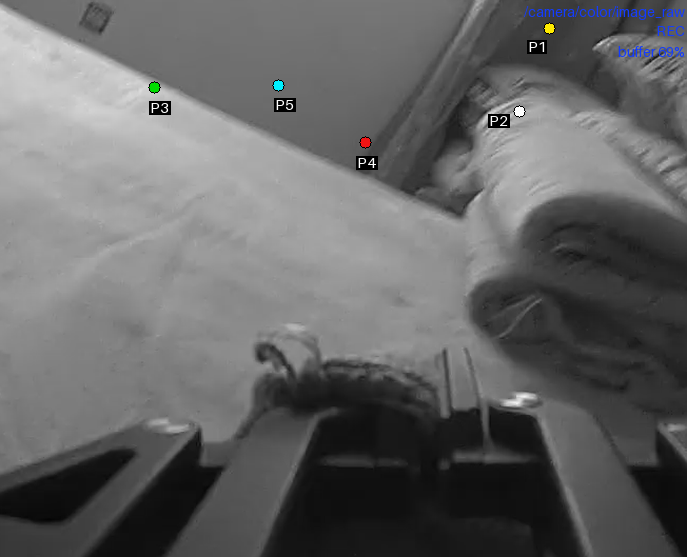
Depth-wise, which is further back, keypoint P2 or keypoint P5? Keypoint P5.
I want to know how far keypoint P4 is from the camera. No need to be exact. Roughly 2.5 metres.
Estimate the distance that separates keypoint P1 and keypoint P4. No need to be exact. Roughly 0.7 metres.
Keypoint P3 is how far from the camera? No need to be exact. Roughly 1.4 metres.
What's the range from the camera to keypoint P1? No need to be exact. Roughly 2.3 metres.
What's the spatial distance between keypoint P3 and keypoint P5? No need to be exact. Roughly 1.0 metres.
